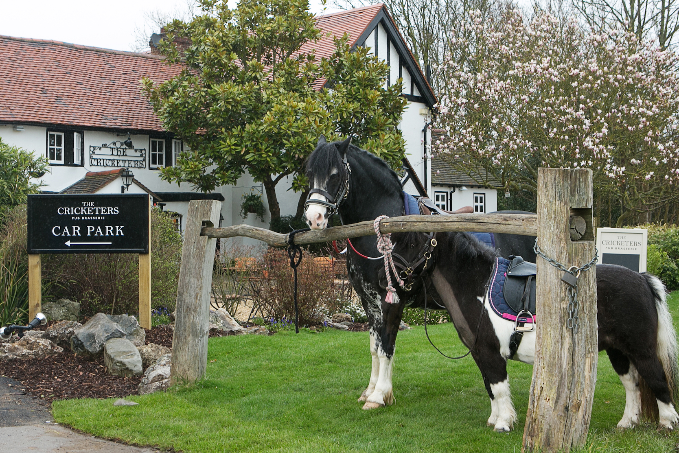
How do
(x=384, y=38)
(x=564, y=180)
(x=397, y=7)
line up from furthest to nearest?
(x=397, y=7), (x=384, y=38), (x=564, y=180)

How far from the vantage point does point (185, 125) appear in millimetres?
19009

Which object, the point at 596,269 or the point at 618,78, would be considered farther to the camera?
the point at 618,78

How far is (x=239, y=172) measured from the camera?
19.0 meters

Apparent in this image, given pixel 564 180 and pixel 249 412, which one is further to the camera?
pixel 249 412

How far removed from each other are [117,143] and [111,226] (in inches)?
519

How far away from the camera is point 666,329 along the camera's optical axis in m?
4.73

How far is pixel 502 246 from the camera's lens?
742 centimetres

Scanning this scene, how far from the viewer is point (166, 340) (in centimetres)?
916

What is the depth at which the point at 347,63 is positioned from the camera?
18.5m

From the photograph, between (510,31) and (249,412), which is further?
(510,31)

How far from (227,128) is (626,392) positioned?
14.9 meters

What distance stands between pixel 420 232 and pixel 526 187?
60.8 ft

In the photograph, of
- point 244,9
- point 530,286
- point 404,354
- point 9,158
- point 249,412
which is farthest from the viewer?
point 244,9

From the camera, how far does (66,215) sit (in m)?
9.20

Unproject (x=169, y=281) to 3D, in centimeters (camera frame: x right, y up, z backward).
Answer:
(-277, -89, -1059)

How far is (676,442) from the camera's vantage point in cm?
454

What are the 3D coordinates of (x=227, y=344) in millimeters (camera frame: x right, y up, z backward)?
(-1558, -1645, -9062)

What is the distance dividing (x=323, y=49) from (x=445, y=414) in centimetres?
1936

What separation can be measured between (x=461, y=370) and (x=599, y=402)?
1.70 meters

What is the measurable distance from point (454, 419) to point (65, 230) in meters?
6.25

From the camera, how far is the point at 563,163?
1935cm

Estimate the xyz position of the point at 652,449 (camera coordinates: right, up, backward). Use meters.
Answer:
(2.08, -1.48, -4.37)
